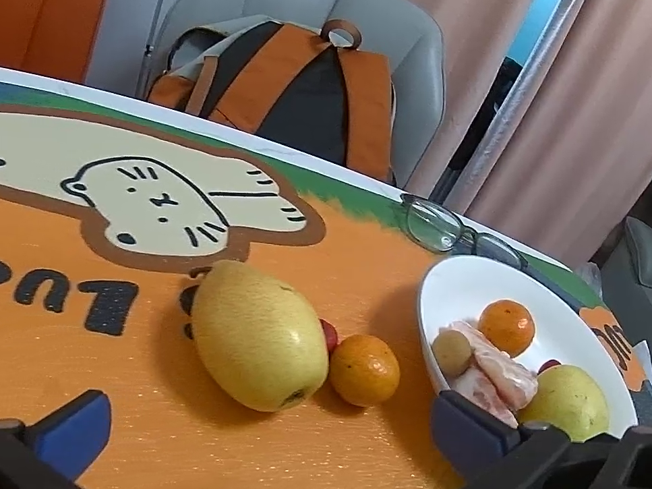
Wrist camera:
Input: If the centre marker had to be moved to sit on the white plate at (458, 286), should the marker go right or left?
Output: right
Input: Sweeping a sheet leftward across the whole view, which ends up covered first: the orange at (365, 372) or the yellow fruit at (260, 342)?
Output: the orange
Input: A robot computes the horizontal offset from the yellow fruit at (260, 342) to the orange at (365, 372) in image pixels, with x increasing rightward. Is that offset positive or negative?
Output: positive
